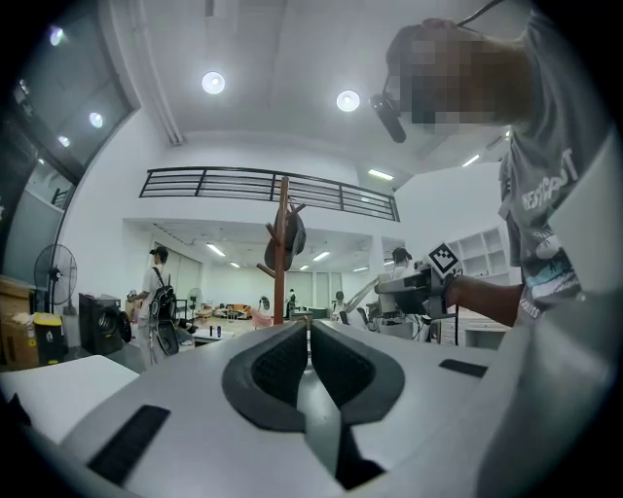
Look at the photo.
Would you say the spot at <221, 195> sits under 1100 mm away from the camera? No.
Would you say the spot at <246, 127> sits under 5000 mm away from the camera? Yes.
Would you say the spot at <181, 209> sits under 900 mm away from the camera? No.
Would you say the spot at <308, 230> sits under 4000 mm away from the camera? Yes.
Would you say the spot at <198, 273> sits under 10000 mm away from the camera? Yes.
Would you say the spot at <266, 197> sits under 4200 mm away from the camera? Yes.
